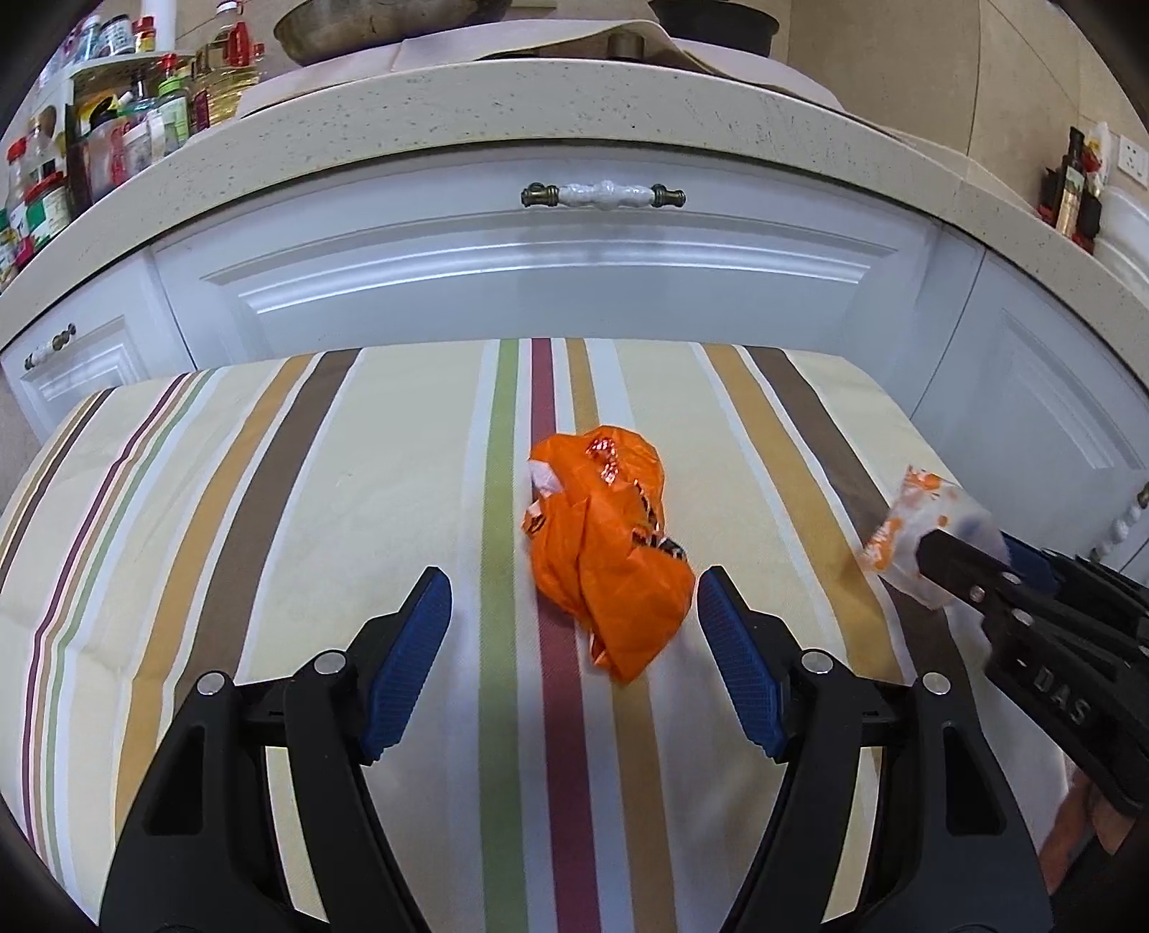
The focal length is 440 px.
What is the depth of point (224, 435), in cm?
20.3
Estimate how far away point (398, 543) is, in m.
0.162
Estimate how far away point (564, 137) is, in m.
0.236
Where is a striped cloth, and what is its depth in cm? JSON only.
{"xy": [229, 519], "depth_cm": 16.2}
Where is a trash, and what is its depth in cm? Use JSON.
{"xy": [927, 503], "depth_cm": 13.0}
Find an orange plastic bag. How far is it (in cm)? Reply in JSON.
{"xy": [604, 558], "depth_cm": 11.3}
